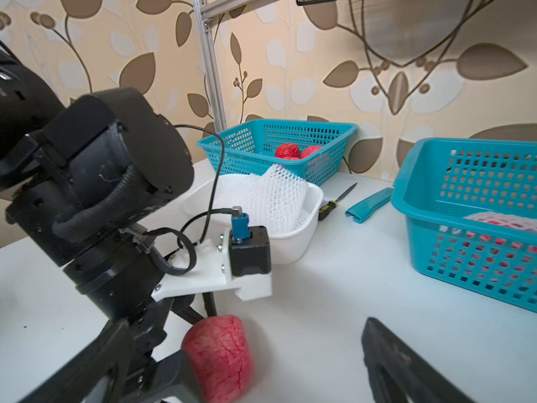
What lateral and vertical jog brings the TCP onto the line toward the sixth apple at column 218, row 359?
left by 23 mm and down by 122 mm
In gripper-forward terms, how far away is the sixth apple at column 218, row 359 from the tips?
approximately 63 mm
